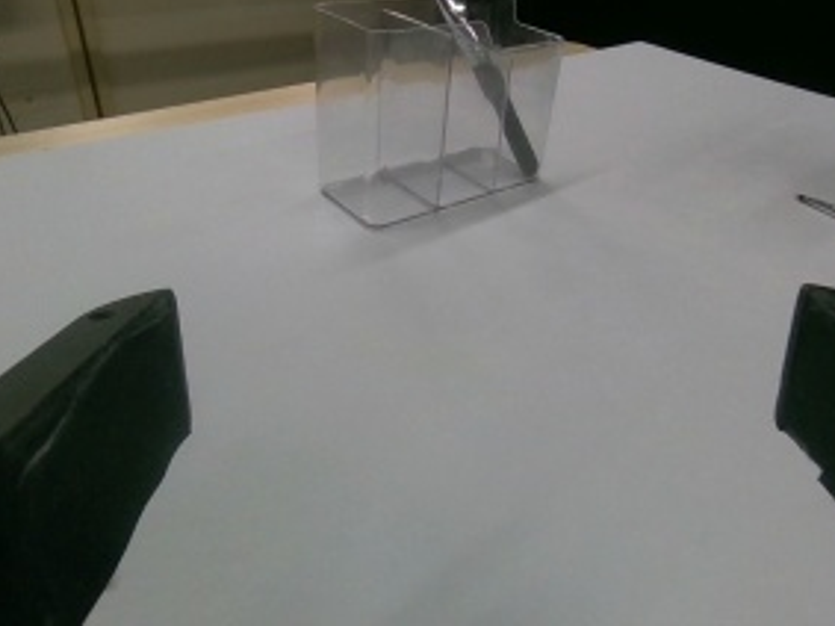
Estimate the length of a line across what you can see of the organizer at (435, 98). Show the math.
Physical size ≈ 13.3 cm
Edges: (318, 116), (553, 99)
Size in the image = √((553 - 318)² + (116 - 99)²) = 236 px
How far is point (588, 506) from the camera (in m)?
0.201
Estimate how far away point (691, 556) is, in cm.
18.8
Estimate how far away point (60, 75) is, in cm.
135.0
